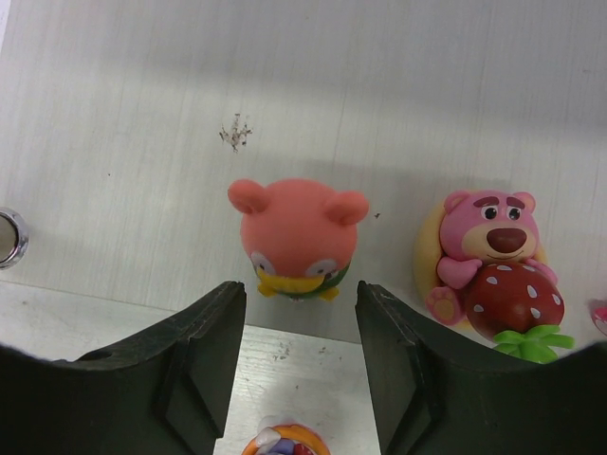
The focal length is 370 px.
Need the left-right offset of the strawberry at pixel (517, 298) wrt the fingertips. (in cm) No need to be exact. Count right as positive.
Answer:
+7
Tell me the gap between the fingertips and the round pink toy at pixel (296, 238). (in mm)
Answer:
24
